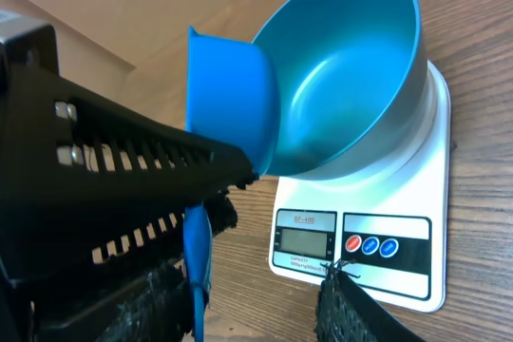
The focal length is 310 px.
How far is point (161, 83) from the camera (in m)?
0.706
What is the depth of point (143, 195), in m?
0.076
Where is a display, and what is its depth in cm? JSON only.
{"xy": [302, 241], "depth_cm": 28.0}
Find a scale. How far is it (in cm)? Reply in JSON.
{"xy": [366, 218], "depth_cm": 24.3}
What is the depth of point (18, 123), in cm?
6.7
